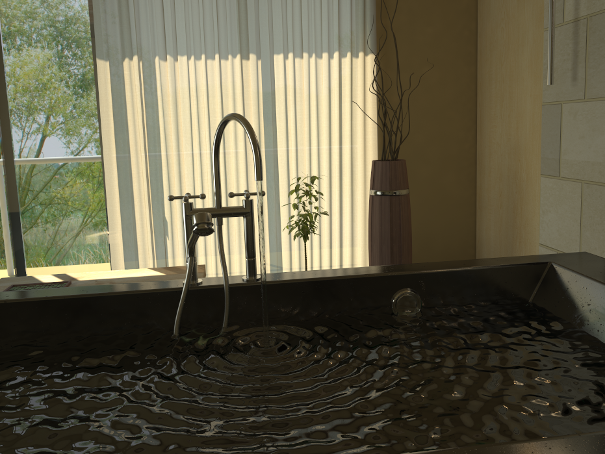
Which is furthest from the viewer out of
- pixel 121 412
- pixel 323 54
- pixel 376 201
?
pixel 323 54

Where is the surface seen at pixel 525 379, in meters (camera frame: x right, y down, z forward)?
(0.46, 0.31, 1.19)

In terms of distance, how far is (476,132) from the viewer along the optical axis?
153 inches

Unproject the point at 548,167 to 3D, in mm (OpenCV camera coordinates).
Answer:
(1054, -253, 2445)

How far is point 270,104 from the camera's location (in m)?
3.66

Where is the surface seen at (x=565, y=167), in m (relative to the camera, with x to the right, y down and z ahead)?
(1.07, -0.24, 2.32)

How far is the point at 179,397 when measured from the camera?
1189 mm

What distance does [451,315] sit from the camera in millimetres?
1592

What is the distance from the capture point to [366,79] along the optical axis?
369 cm

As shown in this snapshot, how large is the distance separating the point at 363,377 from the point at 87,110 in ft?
10.2

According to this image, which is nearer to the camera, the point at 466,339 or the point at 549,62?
the point at 466,339

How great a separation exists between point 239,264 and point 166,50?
1416 millimetres

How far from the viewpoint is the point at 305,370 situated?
1.28m

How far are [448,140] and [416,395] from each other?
118 inches

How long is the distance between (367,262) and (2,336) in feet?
8.78

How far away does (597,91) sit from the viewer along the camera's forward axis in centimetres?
209

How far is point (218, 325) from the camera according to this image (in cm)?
159

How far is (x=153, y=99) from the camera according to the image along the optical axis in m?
3.56

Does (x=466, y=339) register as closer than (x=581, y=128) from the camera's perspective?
Yes

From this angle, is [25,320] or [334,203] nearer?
[25,320]

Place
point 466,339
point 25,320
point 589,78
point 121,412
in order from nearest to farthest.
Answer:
point 121,412, point 466,339, point 25,320, point 589,78

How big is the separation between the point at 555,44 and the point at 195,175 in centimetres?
221

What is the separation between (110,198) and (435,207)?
214cm
